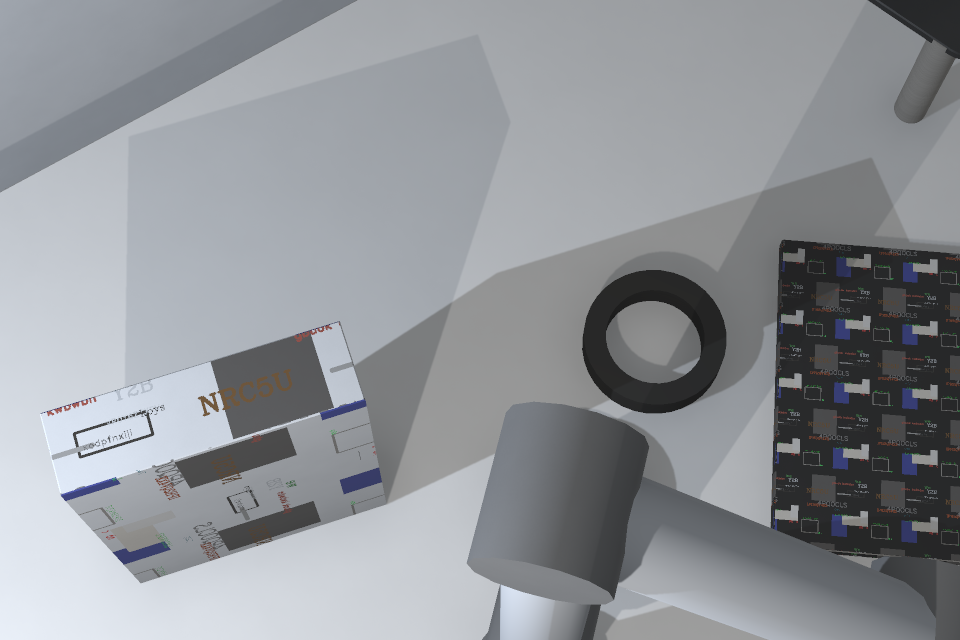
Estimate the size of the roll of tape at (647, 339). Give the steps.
Physical size ~ 10.9 cm
Edges: (584, 327), (724, 355)
Size in the image = sqrt((724 - 584)**2 + (355 - 327)**2) = 143 px
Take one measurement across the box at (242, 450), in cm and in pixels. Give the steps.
Physical size ~ 19.0 cm
Edges: (69, 504), (367, 412)
Size in the image = sqrt((367 - 69)**2 + (504 - 412)**2) = 312 px
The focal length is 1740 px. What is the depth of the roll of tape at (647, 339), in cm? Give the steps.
Distance from the camera = focal length * physical size / size in the image = 1740 * 10.9 / 143 = 132.6 cm
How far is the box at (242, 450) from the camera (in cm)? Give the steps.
Distance from the camera = focal length * physical size / size in the image = 1740 * 19.0 / 312 = 106.0 cm
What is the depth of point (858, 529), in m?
1.300
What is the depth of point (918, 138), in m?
1.425
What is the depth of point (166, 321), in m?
1.370
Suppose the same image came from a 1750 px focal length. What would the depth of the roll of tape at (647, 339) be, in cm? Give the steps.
Distance from the camera = focal length * physical size / size in the image = 1750 * 10.9 / 143 = 133.4 cm
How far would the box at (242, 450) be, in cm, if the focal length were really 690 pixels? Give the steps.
Distance from the camera = focal length * physical size / size in the image = 690 * 19.0 / 312 = 42.0 cm
